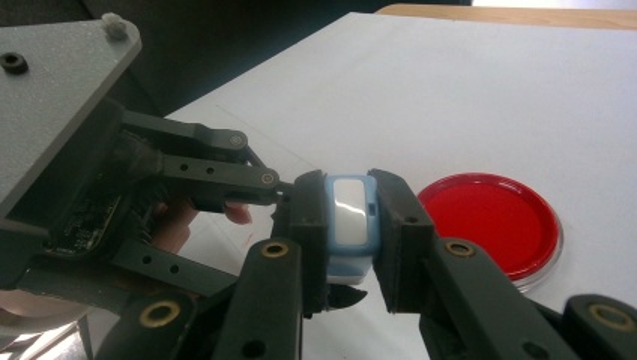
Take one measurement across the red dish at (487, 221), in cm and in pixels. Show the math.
Real size ~ 7.4 cm
Edges: (440, 180), (555, 259)
Size in pixels = sqrt((555 - 440)**2 + (259 - 180)**2) = 140 px
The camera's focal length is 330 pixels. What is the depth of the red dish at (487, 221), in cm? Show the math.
Distance from the camera = focal length * real size / size in pixels = 330 * 7.4 / 140 = 17.4 cm
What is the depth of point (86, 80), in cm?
7.7
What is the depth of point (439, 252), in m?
0.069
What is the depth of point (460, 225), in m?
0.186
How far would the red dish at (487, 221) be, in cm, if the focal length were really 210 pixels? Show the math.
Distance from the camera = focal length * real size / size in pixels = 210 * 7.4 / 140 = 11.1 cm
